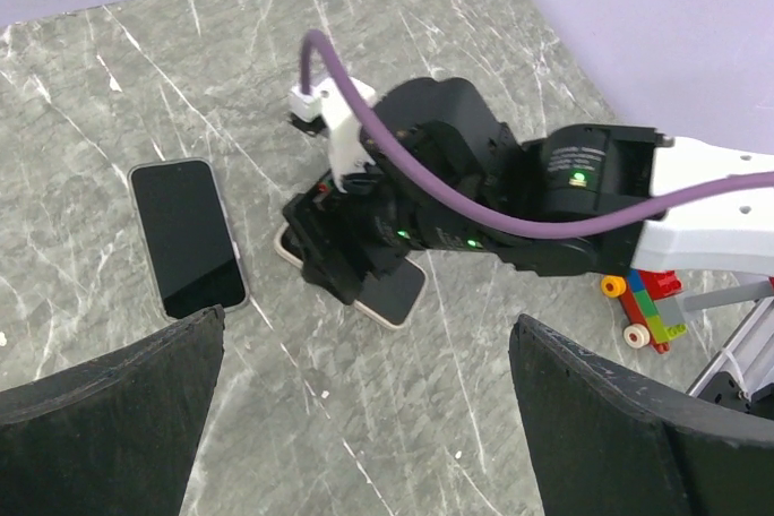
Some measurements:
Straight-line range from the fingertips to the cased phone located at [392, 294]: 338mm.
